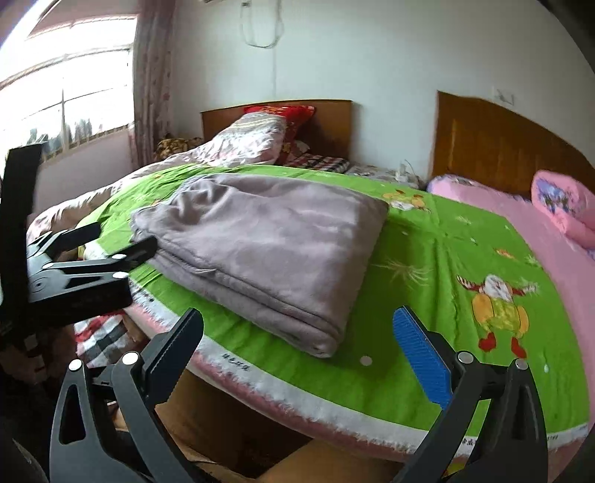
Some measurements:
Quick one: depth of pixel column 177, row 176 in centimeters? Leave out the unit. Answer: 56.6
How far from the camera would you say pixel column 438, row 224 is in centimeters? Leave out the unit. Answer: 35.5
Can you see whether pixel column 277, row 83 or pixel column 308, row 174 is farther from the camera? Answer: pixel column 277, row 83
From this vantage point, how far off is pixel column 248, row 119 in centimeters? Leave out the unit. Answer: 141.3
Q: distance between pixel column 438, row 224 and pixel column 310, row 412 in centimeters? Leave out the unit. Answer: 36.9
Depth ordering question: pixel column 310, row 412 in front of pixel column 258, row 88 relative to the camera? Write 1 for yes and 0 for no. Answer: 1
